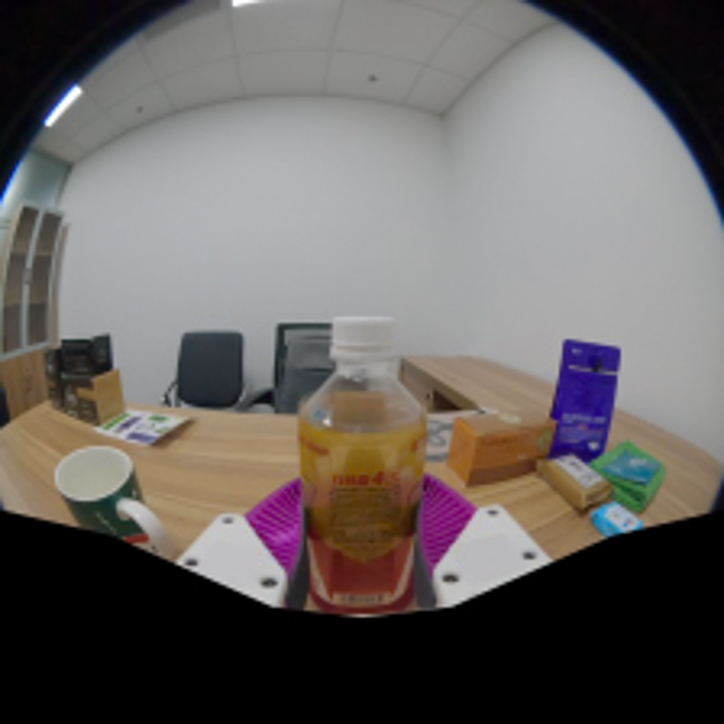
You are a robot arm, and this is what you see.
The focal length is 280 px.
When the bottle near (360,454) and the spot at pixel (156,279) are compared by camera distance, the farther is the spot at pixel (156,279).
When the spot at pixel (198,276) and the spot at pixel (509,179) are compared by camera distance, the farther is the spot at pixel (198,276).
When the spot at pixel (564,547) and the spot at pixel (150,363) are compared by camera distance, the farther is the spot at pixel (150,363).
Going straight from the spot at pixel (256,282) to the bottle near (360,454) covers 5.1ft.
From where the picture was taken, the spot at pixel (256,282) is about 4.7ft away.
